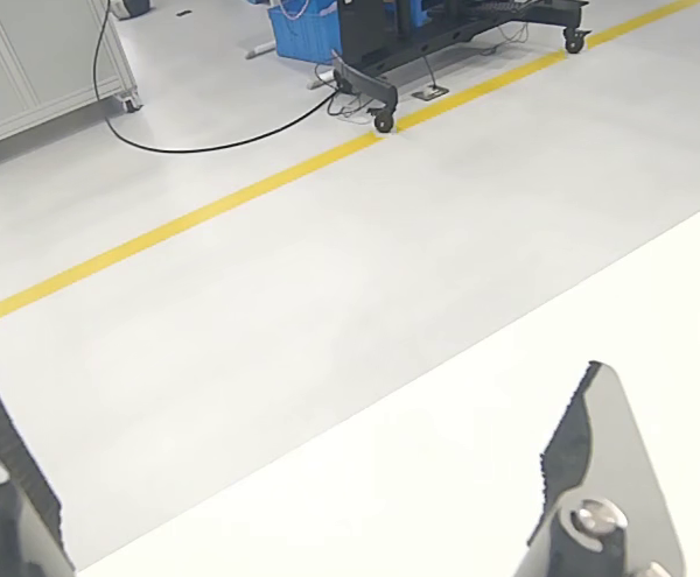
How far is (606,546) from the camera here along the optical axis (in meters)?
0.08

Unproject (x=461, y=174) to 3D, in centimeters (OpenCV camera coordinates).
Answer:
(35.4, -36.3, 187.4)

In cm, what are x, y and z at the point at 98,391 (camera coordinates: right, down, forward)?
(-61.1, 24.7, 129.1)

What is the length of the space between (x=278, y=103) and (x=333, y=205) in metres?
0.98

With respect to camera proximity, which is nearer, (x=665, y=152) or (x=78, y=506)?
(x=78, y=506)

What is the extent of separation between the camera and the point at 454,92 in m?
2.39

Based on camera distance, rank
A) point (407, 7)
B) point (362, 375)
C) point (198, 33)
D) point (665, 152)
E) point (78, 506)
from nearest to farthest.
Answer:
point (78, 506), point (362, 375), point (665, 152), point (407, 7), point (198, 33)

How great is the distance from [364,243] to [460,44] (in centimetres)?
162.9

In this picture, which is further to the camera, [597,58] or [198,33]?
[198,33]

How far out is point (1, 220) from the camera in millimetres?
2062

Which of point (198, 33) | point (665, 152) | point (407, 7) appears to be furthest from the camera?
point (198, 33)

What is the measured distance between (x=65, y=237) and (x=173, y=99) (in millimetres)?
1224

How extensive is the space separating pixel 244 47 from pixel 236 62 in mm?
265

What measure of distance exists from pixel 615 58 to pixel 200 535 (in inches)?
104.33

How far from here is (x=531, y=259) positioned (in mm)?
1493

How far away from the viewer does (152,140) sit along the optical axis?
8.112ft

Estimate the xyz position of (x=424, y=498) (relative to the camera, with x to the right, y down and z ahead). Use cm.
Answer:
(4.7, 13.3, 35.0)

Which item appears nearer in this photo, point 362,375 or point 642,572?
point 642,572

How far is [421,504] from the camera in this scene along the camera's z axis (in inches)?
13.63

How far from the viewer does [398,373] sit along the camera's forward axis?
1.24 metres

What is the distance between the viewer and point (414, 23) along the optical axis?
254.2 centimetres

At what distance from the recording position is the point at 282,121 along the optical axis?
2404mm

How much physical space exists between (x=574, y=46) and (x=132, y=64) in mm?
2511
